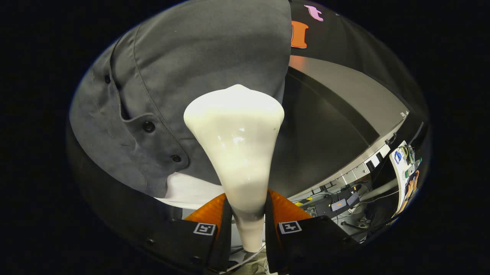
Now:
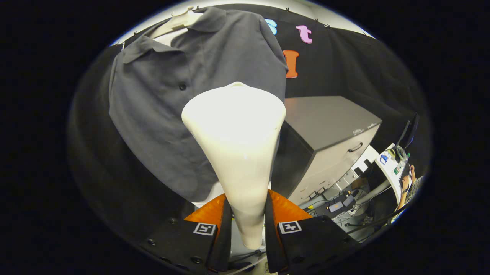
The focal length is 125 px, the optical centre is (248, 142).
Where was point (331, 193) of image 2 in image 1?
[335, 186]
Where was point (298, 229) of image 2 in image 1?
on the gripper
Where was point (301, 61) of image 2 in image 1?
[311, 33]
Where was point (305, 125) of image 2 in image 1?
[335, 81]
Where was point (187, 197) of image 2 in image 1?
[148, 193]
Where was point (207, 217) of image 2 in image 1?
on the gripper
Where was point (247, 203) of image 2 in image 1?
moved
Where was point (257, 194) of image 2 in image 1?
moved
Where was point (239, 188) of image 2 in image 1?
moved
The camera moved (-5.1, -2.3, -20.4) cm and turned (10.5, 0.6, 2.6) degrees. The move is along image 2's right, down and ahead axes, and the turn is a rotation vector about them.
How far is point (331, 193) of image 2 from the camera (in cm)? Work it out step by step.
Match in image 1: (335, 186)
Lens distortion: too large to triangulate
Estimated depth ≈ 95.6 cm
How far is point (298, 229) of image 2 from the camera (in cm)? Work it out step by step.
Match in image 1: it moves with the camera, so can't triangulate
Estimated depth ≈ 5.7 cm
